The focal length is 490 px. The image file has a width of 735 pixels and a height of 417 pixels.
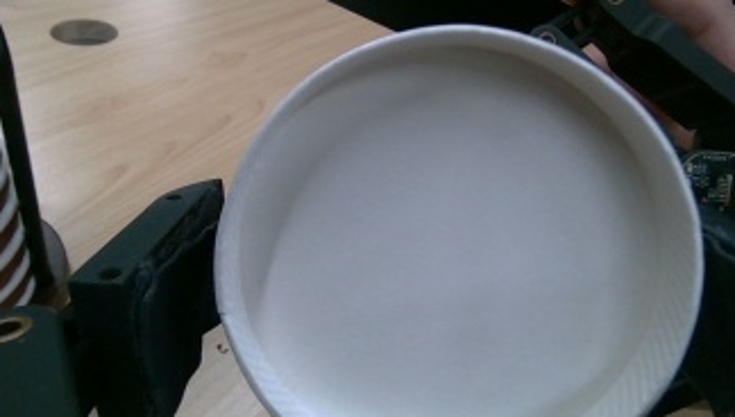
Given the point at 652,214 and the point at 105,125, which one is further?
the point at 105,125

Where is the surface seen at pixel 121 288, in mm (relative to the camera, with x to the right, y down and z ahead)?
(-33, 11, 67)

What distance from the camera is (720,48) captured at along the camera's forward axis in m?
0.156

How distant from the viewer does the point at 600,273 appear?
0.256ft

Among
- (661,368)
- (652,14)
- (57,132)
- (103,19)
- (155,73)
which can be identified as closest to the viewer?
(661,368)

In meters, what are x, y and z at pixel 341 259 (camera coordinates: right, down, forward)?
(-0.004, 0.008, 0.082)

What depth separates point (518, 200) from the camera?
0.080m

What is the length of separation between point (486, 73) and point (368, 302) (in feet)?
0.136

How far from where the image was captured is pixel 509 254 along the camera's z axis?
3.16 inches

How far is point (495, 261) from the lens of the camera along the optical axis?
81mm

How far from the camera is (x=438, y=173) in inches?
3.17

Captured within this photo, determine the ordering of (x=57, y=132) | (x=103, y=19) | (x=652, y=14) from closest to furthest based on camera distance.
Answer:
(x=652, y=14)
(x=57, y=132)
(x=103, y=19)

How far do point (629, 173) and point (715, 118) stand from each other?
8.9 cm

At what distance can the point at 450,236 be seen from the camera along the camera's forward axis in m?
0.081

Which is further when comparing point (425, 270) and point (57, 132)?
point (57, 132)

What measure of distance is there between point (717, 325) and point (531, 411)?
0.031 m

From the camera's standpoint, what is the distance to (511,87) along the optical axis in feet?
0.253

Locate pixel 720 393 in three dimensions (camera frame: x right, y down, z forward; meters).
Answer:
(0.053, 0.028, 0.074)

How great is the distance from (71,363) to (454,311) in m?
0.056

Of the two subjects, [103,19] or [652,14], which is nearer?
[652,14]

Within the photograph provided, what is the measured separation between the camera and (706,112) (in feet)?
0.457
